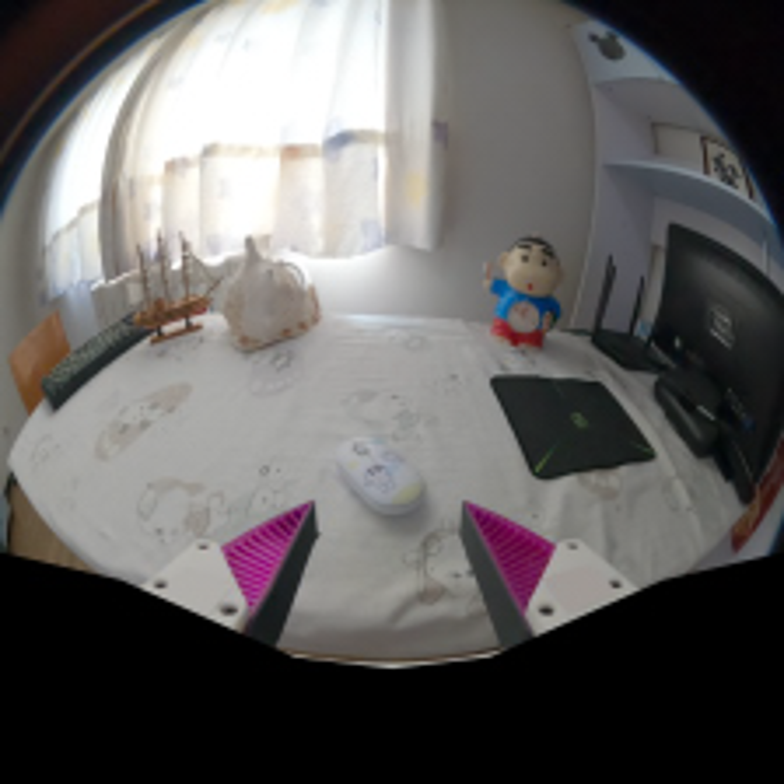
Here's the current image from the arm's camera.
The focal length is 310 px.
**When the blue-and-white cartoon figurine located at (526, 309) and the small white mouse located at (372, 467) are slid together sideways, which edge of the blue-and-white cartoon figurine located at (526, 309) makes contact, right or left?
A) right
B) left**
B) left

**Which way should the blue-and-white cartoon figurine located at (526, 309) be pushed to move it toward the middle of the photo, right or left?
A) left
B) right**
A) left

